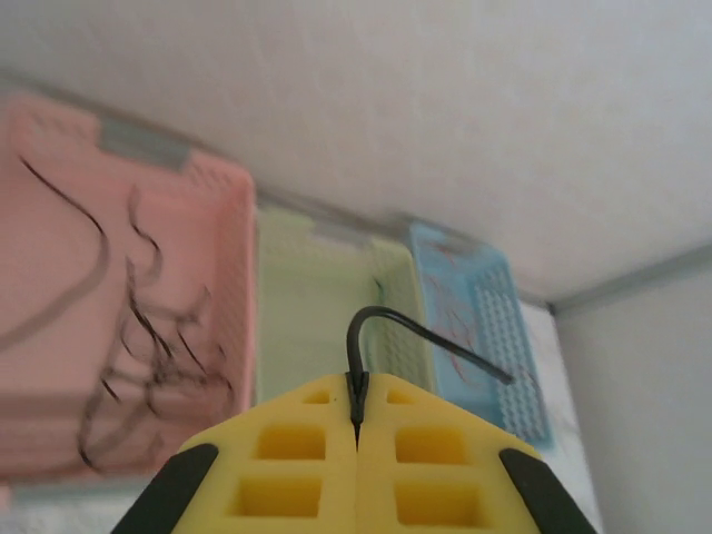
From the camera's viewpoint, the closer of the spot at pixel (x=424, y=450) and the spot at pixel (x=377, y=161) is the spot at pixel (x=424, y=450).
The scene depth at the spot at pixel (x=265, y=426) is 7.1cm.
Relative to the camera, the spot at pixel (x=274, y=507) sits at a depth of 6.2cm.
The real-world distance between the spot at pixel (x=307, y=250) and the spot at pixel (x=265, y=426) is approximately 44.6cm.
From where the picture was taken, the spot at pixel (x=634, y=506) is about 72.3cm away.
The real-world distance between the spot at pixel (x=274, y=507) and the spot at pixel (x=634, y=506) is approximately 89.9cm.
In this photo, of the spot at pixel (x=307, y=250) and the spot at pixel (x=528, y=467), the more distant one is the spot at pixel (x=307, y=250).
